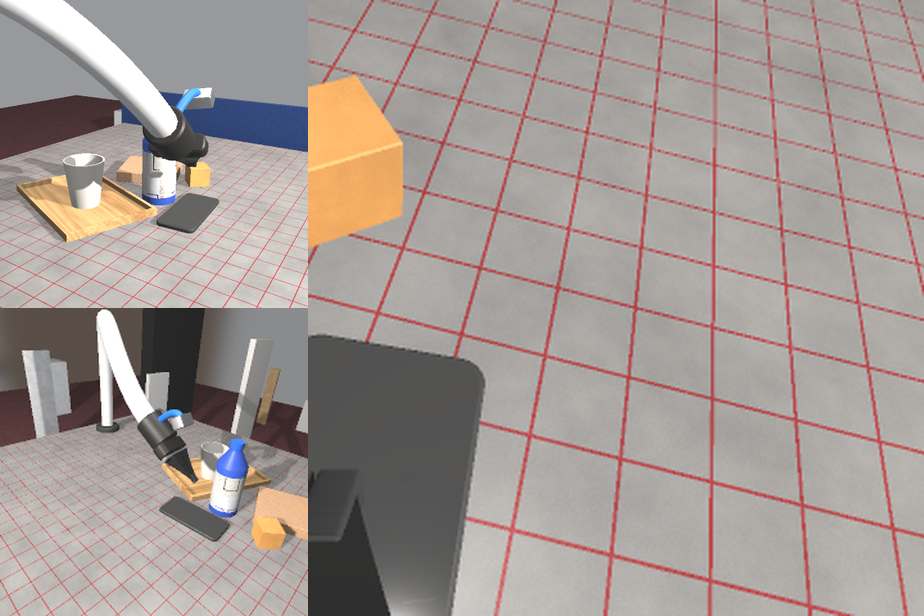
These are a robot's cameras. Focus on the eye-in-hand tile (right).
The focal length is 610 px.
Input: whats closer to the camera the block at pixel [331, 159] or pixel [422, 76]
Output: The block at pixel [331, 159]
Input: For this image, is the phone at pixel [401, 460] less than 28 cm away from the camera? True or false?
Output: True
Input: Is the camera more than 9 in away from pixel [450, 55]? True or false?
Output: True
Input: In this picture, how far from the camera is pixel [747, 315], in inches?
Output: About 11 in
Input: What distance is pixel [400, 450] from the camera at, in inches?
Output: About 8 in
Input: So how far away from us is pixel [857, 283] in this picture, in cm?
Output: About 32 cm
